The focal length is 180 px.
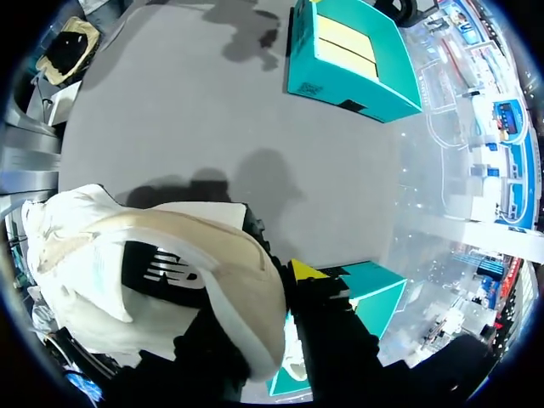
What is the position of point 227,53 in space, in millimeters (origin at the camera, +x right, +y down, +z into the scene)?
(-111, -325, 305)

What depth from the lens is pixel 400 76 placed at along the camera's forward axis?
12.46 inches

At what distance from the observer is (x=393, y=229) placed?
0.45 m

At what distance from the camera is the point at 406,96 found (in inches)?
12.30

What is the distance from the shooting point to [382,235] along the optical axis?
441mm

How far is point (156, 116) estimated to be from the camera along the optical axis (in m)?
0.28

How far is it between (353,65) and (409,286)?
0.82 meters

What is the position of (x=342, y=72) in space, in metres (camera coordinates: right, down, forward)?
(0.110, -0.206, 0.236)

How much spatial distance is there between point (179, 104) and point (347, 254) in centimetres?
51.4

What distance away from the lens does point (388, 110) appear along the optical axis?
32.8 cm

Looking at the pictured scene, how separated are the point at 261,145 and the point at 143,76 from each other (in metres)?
0.34

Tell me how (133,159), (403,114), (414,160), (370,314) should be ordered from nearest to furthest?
(133,159) < (403,114) < (370,314) < (414,160)

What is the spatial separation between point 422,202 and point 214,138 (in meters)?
0.68

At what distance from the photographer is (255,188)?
13.60 inches

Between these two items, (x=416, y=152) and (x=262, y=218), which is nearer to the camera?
(x=262, y=218)

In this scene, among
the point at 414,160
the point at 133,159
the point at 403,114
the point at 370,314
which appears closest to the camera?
the point at 133,159

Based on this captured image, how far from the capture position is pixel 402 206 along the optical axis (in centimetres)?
45.6

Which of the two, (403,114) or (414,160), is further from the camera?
(414,160)

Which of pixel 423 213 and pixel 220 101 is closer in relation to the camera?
pixel 220 101

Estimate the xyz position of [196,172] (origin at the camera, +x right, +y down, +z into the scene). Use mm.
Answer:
(-149, -43, 315)

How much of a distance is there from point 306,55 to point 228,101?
176mm

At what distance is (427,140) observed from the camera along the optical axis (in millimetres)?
480

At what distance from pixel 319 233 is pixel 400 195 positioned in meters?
0.30
